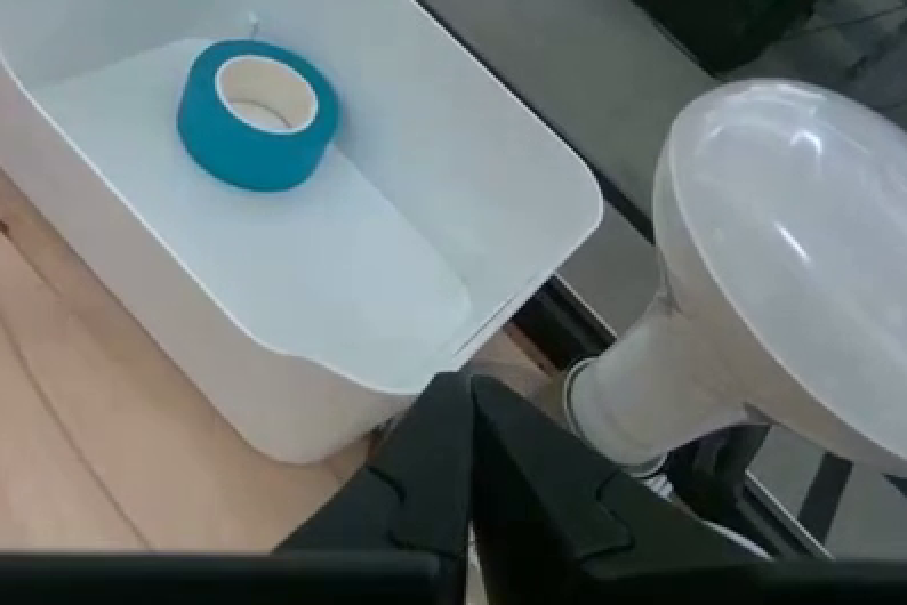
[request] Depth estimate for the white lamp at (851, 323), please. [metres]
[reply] That's 0.128 metres.
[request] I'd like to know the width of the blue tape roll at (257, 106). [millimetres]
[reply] Somewhere near 60 millimetres.
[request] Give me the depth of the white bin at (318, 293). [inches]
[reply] The depth is 11.5 inches.
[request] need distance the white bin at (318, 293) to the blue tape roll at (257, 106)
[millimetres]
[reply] Estimated: 81 millimetres.
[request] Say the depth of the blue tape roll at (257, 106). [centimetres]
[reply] About 30.3 centimetres.
